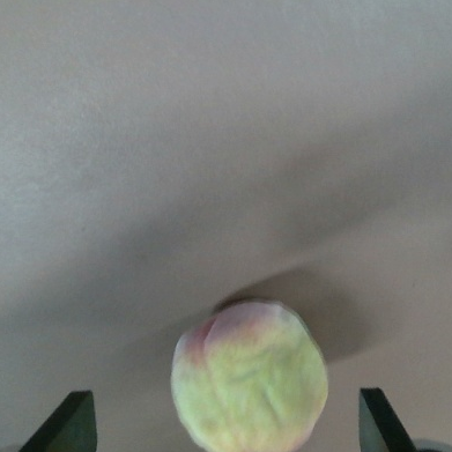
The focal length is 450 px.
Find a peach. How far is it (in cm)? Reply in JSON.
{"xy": [250, 383], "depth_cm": 20.3}
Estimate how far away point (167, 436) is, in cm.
28.9
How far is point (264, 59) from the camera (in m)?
0.201
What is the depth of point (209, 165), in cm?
22.1
